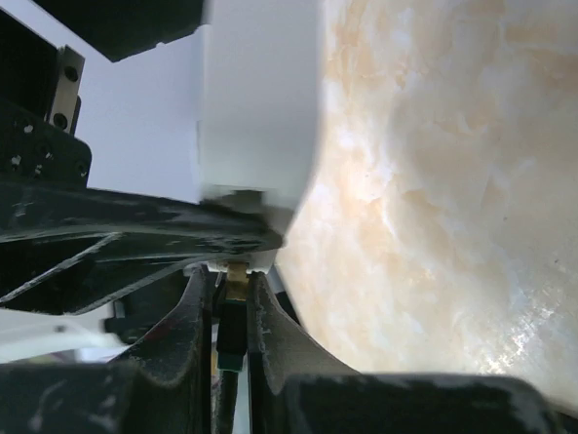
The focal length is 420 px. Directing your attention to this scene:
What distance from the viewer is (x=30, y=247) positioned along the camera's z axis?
10.3 centimetres

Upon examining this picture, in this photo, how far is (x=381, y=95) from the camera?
18.4cm

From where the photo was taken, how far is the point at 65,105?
0.143m

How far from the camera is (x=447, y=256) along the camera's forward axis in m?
0.162

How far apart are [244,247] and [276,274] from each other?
27.3 cm

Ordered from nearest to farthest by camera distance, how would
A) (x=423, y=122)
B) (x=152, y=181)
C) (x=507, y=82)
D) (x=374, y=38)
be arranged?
(x=507, y=82) → (x=423, y=122) → (x=374, y=38) → (x=152, y=181)

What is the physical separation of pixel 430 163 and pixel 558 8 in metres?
0.063

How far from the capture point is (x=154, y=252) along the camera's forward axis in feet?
0.352

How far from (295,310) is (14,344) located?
10.13 inches

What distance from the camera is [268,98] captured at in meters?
0.076

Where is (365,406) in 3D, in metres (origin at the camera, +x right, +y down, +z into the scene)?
(0.006, 0.015, 0.033)

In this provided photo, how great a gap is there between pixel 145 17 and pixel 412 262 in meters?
0.139

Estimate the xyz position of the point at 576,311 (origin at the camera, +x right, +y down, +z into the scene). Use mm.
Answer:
(75, 25, 118)

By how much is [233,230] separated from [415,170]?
0.342 ft

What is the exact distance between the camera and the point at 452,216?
156 millimetres

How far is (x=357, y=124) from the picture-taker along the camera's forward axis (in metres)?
0.208

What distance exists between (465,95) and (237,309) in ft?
0.327

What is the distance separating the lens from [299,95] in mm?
76

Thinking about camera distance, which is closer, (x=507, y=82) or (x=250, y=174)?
(x=250, y=174)

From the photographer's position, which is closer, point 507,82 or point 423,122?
point 507,82

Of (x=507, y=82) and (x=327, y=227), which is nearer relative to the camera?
(x=507, y=82)

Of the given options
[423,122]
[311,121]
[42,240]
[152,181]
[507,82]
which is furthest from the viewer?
[152,181]

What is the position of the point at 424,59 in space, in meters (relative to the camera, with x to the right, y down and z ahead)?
(0.048, -0.056, 0.156)
